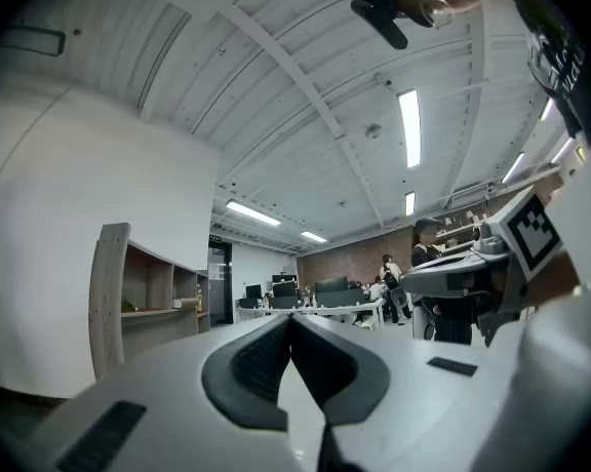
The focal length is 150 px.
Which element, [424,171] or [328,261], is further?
[328,261]

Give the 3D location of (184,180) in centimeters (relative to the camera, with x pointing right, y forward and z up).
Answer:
(-106.7, 124.8, 55.0)

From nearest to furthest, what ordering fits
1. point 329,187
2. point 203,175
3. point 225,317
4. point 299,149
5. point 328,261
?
point 203,175
point 299,149
point 329,187
point 225,317
point 328,261

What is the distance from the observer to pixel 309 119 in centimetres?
156.3

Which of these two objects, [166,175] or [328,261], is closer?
[166,175]

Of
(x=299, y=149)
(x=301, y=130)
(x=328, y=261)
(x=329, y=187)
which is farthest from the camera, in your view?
(x=328, y=261)

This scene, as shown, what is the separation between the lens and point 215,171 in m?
1.601

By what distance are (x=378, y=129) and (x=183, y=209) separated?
213.8 centimetres

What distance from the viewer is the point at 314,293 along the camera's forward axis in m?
2.772

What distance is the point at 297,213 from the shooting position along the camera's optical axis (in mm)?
3747

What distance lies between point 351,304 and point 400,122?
8.801 ft

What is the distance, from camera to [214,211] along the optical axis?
9.773 feet

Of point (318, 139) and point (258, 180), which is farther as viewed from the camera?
point (258, 180)

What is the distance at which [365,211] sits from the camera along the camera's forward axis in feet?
13.078

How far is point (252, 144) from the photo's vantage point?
179.0cm

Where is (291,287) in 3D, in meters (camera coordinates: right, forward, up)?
(-0.065, 2.962, -1.025)

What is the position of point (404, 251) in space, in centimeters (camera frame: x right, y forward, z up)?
(340.6, 430.0, -47.9)

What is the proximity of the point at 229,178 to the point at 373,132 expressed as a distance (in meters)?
2.105

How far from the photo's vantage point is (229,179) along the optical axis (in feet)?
7.526

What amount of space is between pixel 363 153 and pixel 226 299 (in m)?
4.452

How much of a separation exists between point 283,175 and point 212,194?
1.274 m

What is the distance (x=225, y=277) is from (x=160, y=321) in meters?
3.669

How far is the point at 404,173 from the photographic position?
257.3cm
